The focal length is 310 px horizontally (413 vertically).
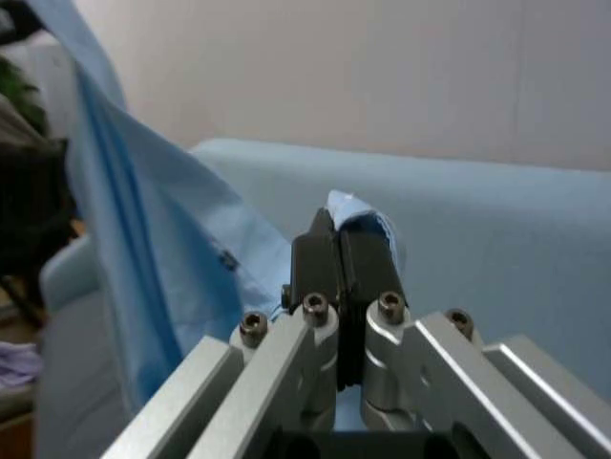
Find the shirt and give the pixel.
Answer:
(172, 240)

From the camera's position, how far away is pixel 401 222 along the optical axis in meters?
0.559
